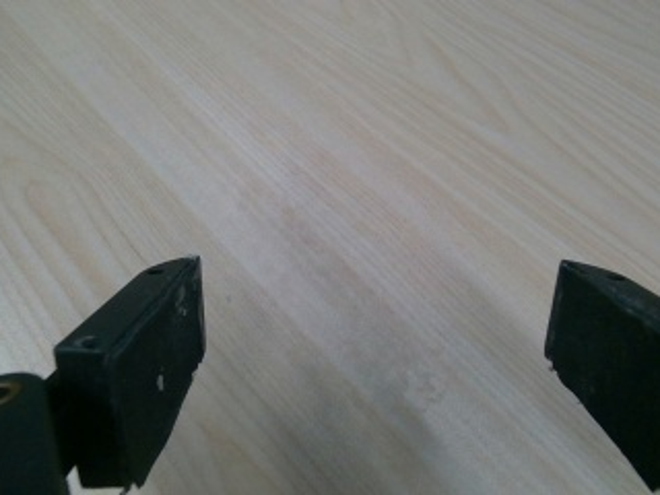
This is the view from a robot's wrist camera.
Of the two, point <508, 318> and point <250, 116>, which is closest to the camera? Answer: Point <508, 318>
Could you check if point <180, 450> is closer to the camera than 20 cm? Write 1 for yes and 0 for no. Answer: 1
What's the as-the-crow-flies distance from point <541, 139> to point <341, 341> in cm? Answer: 13.2 cm
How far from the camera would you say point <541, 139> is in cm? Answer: 19.7 cm
